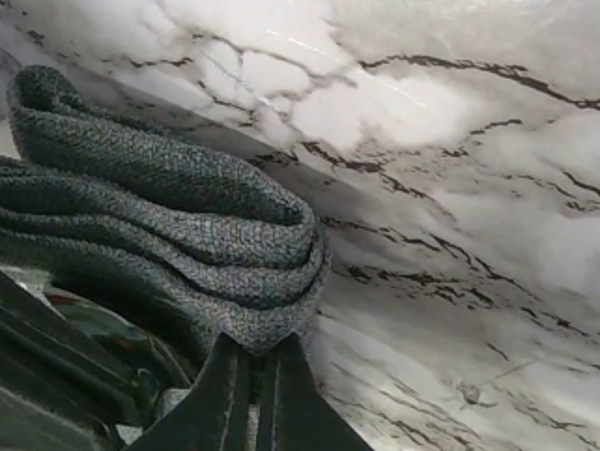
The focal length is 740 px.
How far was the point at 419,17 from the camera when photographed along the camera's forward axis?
10.6cm

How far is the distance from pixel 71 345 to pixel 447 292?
0.220ft

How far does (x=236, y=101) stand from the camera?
0.447 feet

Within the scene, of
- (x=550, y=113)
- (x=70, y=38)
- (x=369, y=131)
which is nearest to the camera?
(x=550, y=113)

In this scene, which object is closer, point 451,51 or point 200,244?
point 451,51

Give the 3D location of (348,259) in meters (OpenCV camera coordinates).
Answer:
(0.009, 0.007, 0.145)

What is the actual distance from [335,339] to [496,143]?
0.223 feet

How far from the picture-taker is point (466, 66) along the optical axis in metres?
0.11

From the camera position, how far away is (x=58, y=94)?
153 millimetres

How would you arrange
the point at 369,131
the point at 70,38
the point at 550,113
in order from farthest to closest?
1. the point at 70,38
2. the point at 369,131
3. the point at 550,113

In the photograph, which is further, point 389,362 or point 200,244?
point 389,362

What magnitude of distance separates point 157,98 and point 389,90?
54mm

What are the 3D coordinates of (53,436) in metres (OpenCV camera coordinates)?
(-0.042, 0.036, 0.123)

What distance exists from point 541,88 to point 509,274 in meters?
0.04

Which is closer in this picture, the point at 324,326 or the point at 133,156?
the point at 133,156

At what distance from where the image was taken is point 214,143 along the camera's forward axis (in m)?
0.15

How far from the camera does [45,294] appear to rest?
0.515ft

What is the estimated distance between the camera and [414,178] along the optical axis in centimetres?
12.3

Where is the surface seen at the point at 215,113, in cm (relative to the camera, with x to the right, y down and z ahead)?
(-1.6, -2.1, 14.1)

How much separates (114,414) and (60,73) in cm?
7.6

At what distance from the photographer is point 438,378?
151mm

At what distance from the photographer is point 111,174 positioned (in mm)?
141
